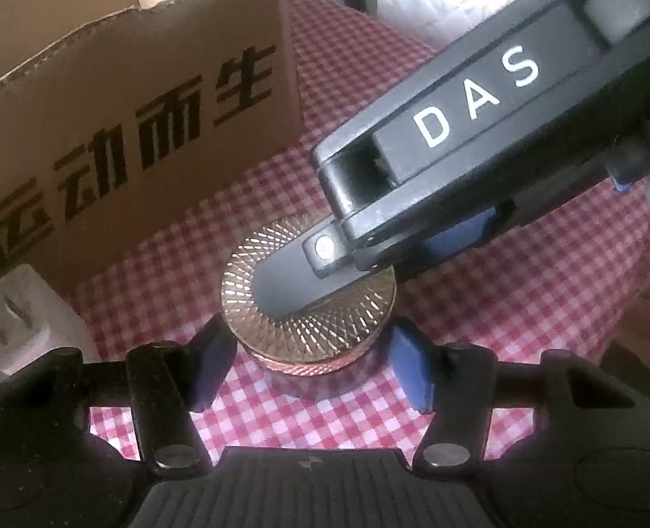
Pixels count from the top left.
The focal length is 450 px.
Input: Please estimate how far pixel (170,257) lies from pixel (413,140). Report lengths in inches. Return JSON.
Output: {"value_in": 6.2}
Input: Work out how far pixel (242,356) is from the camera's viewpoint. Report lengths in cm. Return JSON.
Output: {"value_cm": 16.9}
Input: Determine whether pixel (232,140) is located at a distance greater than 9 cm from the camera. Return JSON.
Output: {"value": true}
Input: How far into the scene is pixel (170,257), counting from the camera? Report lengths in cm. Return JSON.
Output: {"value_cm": 19.7}
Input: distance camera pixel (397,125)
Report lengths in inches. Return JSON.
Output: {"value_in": 2.5}
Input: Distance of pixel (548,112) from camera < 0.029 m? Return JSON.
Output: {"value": false}
